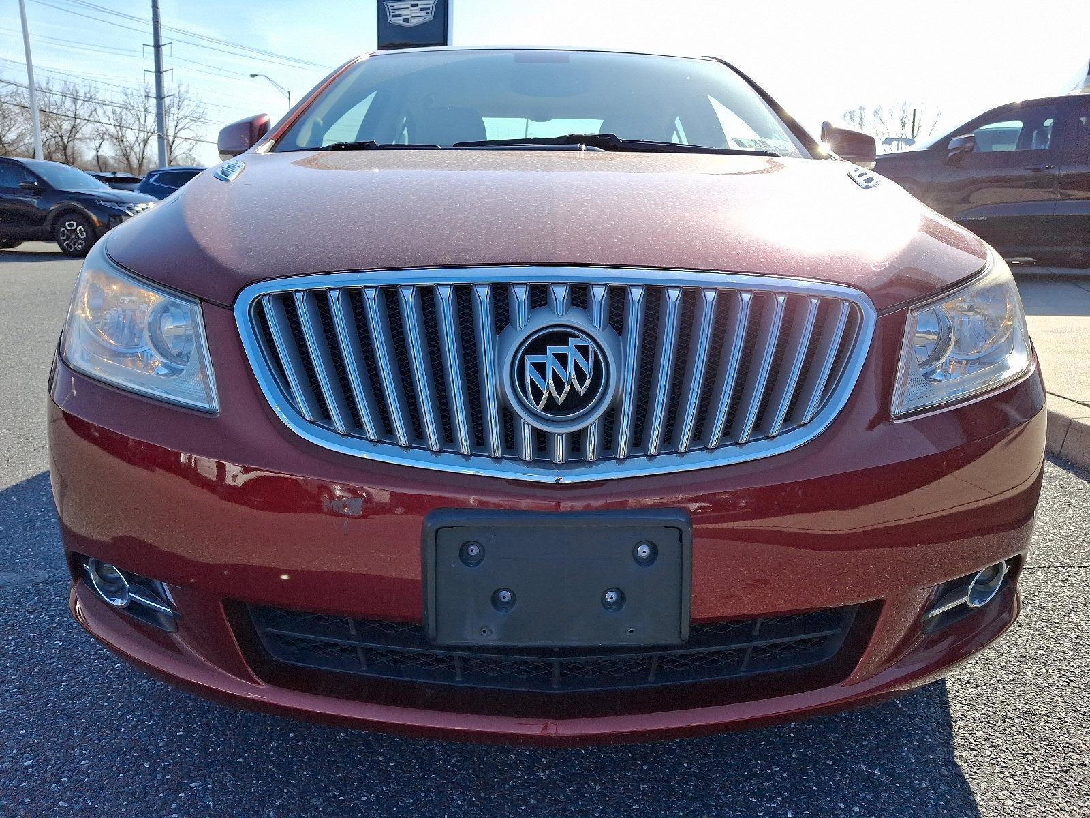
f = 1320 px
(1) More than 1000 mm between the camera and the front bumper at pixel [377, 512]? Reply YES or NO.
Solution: YES
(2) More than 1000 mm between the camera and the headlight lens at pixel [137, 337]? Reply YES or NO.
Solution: YES
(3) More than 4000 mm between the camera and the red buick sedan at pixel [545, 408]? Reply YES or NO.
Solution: NO
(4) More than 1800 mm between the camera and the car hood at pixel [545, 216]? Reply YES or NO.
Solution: YES
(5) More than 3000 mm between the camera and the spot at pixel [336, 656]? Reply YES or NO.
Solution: NO
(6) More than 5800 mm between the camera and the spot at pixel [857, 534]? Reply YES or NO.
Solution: NO
